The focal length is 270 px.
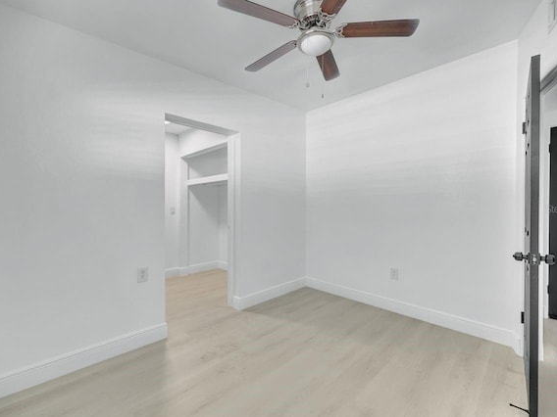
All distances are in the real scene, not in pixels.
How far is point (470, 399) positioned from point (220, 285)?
3164mm

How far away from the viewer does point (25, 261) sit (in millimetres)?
1818

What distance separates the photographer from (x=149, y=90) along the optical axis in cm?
240

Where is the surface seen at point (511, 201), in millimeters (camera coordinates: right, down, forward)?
(1967, -61, 2256)

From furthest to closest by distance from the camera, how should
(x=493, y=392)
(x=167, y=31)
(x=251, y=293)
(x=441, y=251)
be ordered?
(x=251, y=293) → (x=441, y=251) → (x=167, y=31) → (x=493, y=392)

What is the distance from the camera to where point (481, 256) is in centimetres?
243

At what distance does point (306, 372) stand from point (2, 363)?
2.02 meters

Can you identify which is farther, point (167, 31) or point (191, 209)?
point (191, 209)

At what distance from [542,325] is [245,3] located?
116 inches

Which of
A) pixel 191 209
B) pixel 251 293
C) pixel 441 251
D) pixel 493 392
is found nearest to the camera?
pixel 493 392

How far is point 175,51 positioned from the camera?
2.33 meters

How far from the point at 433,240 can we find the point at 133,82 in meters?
3.18

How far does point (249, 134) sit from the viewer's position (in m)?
3.20

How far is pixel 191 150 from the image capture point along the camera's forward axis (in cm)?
448

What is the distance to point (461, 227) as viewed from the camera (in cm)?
254

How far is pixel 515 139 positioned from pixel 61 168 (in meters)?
3.60

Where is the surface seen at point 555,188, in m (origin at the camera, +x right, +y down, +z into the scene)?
(2.10, -0.15, 2.02)

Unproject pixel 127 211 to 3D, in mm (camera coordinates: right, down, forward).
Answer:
(-1287, 31, 2283)

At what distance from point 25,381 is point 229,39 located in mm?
2881

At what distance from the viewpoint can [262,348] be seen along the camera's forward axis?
7.46ft

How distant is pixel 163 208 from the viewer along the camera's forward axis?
250 cm

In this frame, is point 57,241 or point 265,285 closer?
point 57,241

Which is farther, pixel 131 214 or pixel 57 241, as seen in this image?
pixel 131 214
